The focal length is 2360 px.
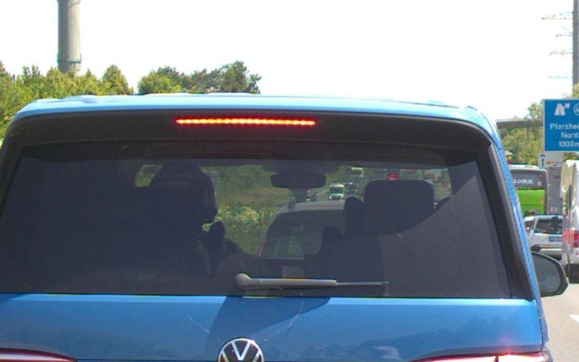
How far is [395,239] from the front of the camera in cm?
678

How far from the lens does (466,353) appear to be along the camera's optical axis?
6663mm

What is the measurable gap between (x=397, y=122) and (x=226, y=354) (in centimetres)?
82

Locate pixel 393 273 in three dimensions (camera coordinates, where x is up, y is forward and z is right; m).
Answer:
(-0.26, 6.71, 0.29)

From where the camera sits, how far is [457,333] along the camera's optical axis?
6624 mm

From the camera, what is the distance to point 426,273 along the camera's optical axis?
671cm

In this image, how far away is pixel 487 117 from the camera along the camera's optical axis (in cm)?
728

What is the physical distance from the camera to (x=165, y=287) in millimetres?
6645

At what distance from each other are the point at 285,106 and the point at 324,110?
18 cm

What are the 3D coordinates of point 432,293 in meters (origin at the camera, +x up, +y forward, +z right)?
(-0.31, 6.63, 0.40)

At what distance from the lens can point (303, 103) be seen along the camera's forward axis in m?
7.41

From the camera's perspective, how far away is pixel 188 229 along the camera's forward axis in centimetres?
713

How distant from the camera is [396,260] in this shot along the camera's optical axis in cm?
681

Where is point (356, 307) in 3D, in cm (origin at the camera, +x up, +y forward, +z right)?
(-35, 666, 19)
